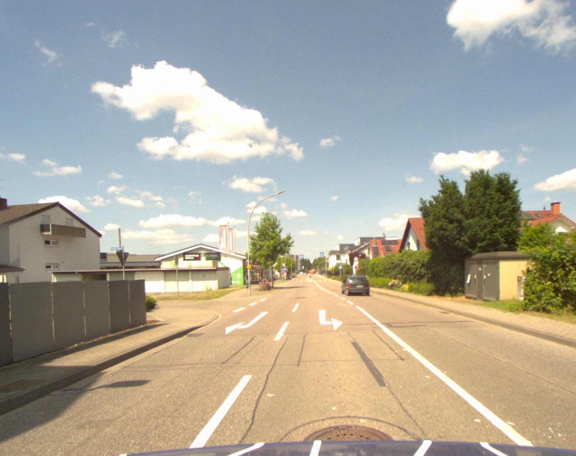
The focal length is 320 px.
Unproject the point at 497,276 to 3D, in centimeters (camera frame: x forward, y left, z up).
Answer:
(1270, -886, -200)

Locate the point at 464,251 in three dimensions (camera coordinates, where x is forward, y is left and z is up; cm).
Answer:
(1509, -870, -112)

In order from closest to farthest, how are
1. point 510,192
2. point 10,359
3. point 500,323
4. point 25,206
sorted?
point 10,359 → point 500,323 → point 510,192 → point 25,206

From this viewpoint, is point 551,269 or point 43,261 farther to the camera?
point 43,261

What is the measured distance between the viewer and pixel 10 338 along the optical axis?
6.02 meters

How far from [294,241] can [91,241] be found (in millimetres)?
27420

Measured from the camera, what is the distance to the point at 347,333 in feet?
28.5

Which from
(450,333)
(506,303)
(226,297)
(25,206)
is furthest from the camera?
(25,206)

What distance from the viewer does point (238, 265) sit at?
4873 centimetres

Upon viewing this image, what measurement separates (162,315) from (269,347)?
9354 mm

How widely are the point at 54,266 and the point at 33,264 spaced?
3.16 metres

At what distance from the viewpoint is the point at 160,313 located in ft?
51.9

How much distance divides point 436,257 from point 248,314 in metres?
11.2

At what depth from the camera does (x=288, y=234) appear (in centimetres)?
3734

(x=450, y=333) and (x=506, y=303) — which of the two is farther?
(x=506, y=303)

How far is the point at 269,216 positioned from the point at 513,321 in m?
29.8

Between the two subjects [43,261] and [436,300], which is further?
[43,261]

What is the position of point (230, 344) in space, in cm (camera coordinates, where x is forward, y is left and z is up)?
(816, 142, -299)

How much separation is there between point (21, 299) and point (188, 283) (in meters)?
28.9

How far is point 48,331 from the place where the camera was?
6803 mm

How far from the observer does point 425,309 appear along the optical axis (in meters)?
13.5

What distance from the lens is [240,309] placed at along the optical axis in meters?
16.5

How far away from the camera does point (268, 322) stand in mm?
11626
